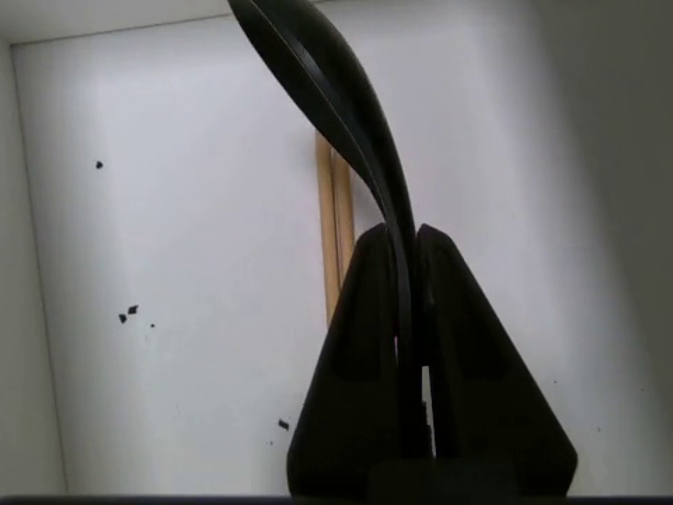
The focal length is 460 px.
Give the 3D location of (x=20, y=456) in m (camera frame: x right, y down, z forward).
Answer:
(-0.106, 0.069, 0.160)

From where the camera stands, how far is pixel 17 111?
0.669ft

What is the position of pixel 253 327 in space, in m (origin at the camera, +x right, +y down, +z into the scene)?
(-0.035, 0.031, 0.191)

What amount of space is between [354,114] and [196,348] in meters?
0.128

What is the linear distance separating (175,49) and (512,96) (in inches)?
6.22

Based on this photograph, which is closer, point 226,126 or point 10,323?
point 10,323

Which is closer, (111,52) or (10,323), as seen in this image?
(10,323)

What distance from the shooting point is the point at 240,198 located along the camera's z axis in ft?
0.658

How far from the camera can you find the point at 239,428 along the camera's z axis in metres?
0.185

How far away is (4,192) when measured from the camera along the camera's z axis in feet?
0.603

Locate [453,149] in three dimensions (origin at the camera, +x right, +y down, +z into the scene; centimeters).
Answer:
(5.4, -4.8, 20.6)

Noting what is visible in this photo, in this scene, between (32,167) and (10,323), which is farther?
(32,167)

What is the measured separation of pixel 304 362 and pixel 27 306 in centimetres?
10.8

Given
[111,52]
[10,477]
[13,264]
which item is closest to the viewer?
[10,477]

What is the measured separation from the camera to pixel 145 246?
0.196m

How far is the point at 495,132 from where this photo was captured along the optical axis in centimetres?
20.8

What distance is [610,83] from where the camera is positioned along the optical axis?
0.212m

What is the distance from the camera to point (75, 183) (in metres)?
0.201

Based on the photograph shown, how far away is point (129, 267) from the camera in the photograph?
0.195 meters

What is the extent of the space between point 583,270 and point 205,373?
0.170 meters

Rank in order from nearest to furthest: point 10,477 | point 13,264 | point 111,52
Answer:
point 10,477 < point 13,264 < point 111,52

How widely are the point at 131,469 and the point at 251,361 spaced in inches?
2.38

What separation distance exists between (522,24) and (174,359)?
0.224m
